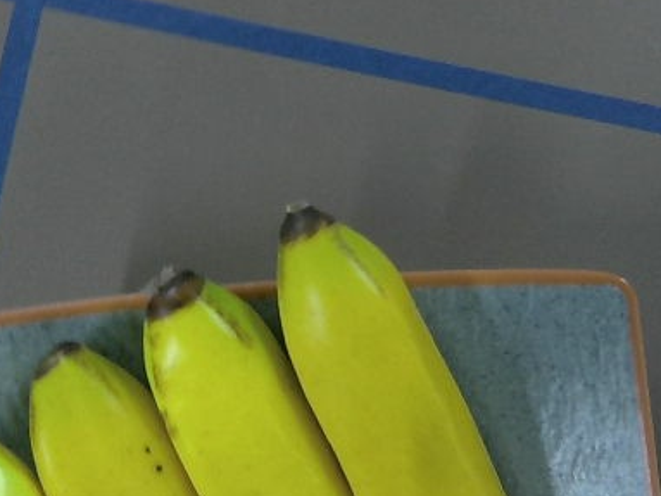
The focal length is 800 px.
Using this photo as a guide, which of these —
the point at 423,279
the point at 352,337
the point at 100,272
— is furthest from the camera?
the point at 100,272

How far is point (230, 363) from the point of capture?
207 millimetres

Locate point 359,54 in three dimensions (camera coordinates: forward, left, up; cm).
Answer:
(29.4, -1.1, 7.1)

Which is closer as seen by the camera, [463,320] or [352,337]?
[352,337]

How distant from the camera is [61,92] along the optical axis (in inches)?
11.47

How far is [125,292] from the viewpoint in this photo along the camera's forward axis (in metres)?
0.290

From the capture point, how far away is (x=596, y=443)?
9.15 inches

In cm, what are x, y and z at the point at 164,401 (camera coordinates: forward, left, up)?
(20.8, 4.2, -3.9)

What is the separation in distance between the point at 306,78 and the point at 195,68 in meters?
0.040

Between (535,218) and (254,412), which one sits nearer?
(254,412)

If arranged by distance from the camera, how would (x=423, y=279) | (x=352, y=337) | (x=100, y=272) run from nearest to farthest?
1. (x=352, y=337)
2. (x=423, y=279)
3. (x=100, y=272)

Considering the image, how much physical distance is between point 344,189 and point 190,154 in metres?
0.057

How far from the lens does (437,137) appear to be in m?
0.294

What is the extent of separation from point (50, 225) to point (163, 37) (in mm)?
78

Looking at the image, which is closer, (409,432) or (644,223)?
(409,432)

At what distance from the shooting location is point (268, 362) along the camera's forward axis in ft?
0.694

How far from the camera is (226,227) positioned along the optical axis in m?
0.290

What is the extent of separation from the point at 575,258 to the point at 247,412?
0.145m

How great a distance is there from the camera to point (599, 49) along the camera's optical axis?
0.297 m

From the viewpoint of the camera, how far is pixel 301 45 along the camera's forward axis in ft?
0.964

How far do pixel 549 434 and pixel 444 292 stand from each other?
0.054 metres

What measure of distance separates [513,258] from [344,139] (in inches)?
3.00

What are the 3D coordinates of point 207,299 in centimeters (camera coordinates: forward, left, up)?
(20.8, 3.1, -1.3)
